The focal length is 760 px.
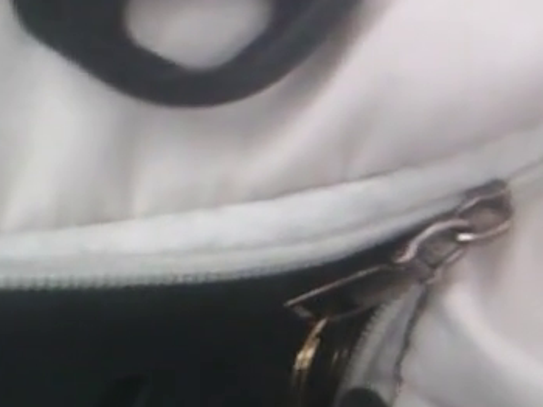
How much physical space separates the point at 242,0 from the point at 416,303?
0.198 feet

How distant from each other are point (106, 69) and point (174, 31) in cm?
1.1

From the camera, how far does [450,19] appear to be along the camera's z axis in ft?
0.383

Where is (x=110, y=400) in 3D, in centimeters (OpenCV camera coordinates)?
(-2.2, 2.7, 10.5)

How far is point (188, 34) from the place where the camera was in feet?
0.351

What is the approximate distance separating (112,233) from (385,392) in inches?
2.54

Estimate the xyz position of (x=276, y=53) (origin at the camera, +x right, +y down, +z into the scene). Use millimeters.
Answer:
(1, -21, 108)

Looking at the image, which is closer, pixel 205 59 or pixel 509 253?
pixel 205 59

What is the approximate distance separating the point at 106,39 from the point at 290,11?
0.088 feet

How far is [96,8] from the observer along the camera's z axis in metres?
0.105

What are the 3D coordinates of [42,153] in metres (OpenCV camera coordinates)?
(-0.030, -0.007, 0.101)

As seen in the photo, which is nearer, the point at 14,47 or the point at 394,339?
the point at 14,47

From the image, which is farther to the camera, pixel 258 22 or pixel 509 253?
pixel 509 253

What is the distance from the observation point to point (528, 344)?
0.133m

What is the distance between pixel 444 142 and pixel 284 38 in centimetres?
3.1

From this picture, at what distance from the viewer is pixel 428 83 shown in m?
0.115

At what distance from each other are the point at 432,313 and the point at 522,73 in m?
0.043

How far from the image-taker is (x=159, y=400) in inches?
4.48

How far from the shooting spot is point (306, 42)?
11.0 cm

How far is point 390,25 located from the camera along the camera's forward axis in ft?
0.379

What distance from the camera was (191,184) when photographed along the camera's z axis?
108 mm
